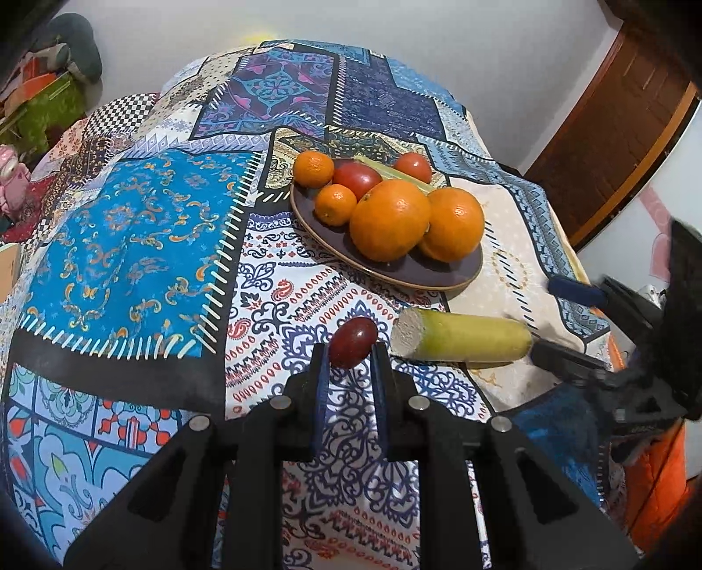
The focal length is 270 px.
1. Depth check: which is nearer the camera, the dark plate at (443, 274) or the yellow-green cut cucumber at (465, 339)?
The yellow-green cut cucumber
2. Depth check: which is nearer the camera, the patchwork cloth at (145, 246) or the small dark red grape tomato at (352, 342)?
The small dark red grape tomato
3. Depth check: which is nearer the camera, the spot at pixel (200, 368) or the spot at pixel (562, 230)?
The spot at pixel (200, 368)
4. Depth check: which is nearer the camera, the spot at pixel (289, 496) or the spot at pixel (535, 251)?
The spot at pixel (289, 496)
